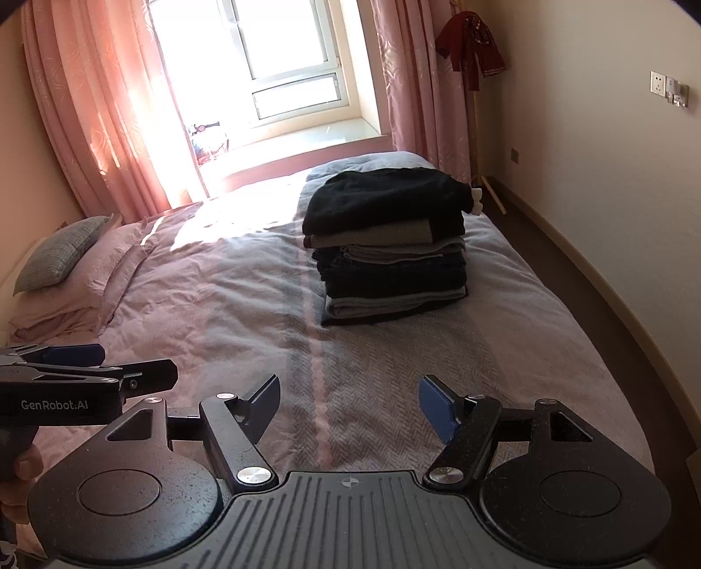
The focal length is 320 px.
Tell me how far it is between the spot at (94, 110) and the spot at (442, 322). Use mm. About 2098 mm.
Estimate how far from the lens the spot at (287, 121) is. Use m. About 2.257 m.
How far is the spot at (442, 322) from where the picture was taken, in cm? About 63.1 cm.
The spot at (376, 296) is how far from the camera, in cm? About 65.5 cm.
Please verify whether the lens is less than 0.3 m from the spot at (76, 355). Yes.
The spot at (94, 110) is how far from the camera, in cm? About 122.6 cm.
